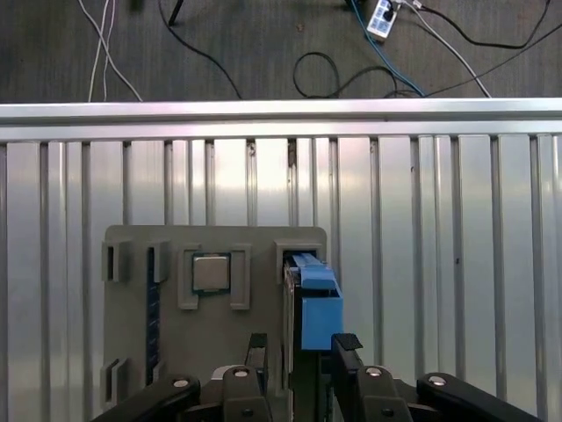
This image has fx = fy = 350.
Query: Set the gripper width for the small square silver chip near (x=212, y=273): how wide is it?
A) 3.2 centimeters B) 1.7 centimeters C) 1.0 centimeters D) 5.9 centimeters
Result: A
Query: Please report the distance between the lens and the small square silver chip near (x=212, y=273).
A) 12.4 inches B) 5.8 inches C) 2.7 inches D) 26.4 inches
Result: A
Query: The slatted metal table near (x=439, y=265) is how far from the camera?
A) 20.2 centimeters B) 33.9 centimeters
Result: B
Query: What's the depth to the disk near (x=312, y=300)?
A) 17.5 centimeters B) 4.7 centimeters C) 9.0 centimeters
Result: A
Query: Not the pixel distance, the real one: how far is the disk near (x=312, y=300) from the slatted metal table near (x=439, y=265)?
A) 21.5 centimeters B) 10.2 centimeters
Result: A
